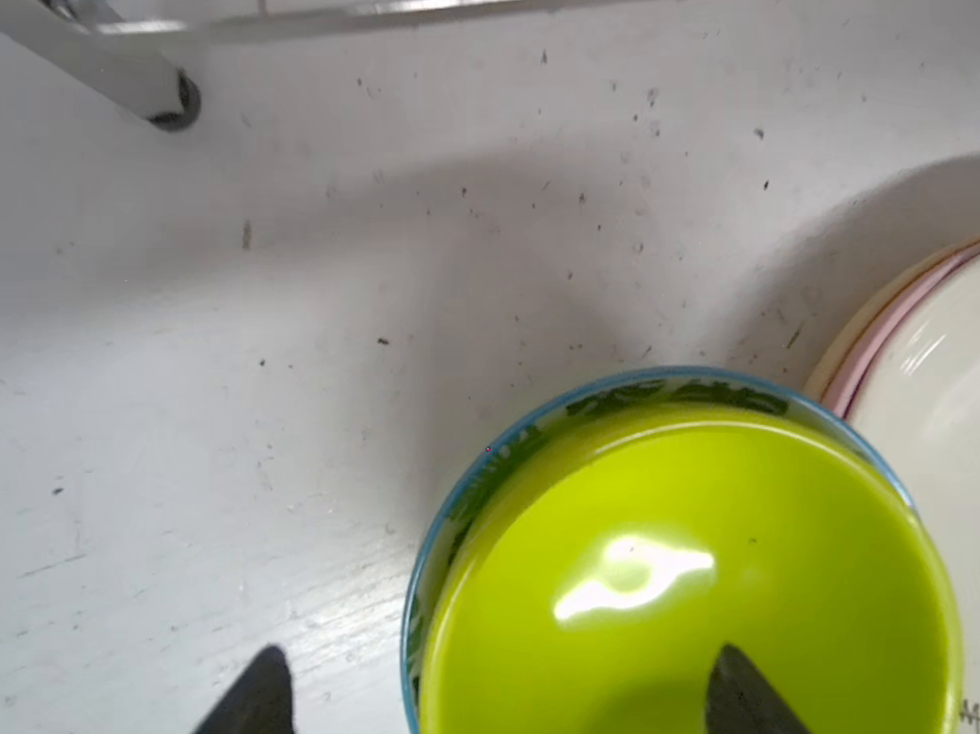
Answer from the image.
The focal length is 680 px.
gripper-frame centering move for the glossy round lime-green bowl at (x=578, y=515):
right by 0.021 m, then down by 0.030 m
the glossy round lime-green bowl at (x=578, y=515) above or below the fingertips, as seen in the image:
above
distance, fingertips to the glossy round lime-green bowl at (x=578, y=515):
0.071 m
